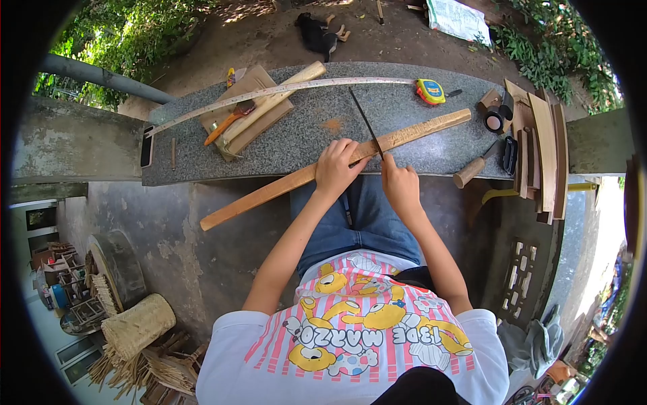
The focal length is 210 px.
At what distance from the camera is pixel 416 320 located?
8.30 inches

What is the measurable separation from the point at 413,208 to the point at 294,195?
342mm

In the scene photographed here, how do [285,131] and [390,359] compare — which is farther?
[285,131]

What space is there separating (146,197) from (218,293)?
1015 mm

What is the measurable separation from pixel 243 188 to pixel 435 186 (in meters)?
1.047

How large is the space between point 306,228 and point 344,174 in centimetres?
13.0

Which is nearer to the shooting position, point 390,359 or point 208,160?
point 390,359

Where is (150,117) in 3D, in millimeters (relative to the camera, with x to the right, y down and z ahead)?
(-687, -342, 525)

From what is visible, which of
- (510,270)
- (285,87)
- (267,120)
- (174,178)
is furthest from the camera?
(510,270)

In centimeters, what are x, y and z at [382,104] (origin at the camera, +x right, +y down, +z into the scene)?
(13.5, -24.4, 44.1)

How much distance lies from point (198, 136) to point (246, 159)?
198 millimetres

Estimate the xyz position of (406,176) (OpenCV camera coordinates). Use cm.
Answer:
(15.0, -5.4, 36.6)

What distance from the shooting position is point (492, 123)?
42.4 cm

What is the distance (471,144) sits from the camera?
418mm

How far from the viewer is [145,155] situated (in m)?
0.517

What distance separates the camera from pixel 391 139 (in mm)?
421

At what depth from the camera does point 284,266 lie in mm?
390

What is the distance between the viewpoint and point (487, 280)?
3.151 ft

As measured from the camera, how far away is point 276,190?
45.2 cm

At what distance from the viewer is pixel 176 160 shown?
0.511 metres

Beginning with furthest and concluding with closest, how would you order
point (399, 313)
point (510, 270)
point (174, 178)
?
point (510, 270) → point (174, 178) → point (399, 313)

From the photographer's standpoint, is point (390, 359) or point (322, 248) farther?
point (322, 248)

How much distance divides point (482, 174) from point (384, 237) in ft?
1.039
